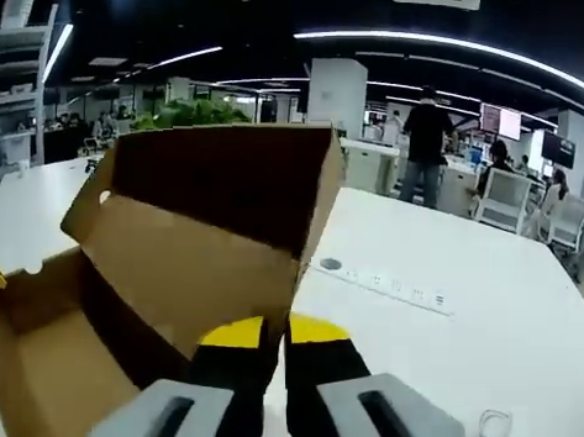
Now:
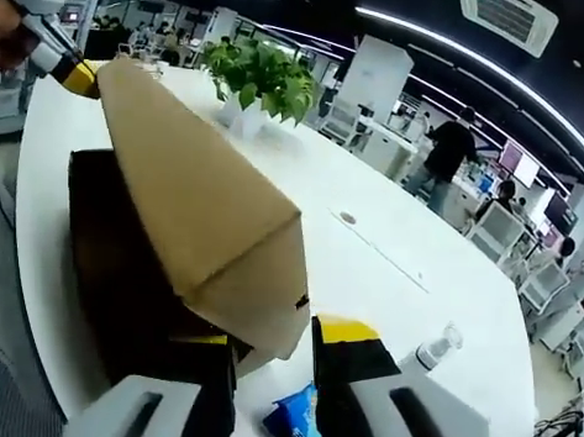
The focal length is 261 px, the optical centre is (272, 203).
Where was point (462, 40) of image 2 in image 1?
[402, 26]
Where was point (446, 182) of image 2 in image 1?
[437, 167]
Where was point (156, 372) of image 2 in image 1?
on the gripper
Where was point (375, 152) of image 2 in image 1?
[359, 170]
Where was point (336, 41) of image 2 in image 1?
[288, 75]
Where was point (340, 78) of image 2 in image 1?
[303, 109]
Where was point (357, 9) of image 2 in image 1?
[296, 36]
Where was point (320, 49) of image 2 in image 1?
[277, 89]
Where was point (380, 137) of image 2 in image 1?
[359, 152]
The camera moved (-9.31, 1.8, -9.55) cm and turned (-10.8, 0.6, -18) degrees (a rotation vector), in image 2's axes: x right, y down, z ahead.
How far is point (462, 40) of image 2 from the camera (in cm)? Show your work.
Match in image 1: (402, 26)
Lens distortion: too large to triangulate
Depth ~ 247.3 cm
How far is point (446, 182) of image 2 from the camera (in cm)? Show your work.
Match in image 1: (437, 167)
Lens distortion: too large to triangulate
Depth ~ 231.5 cm
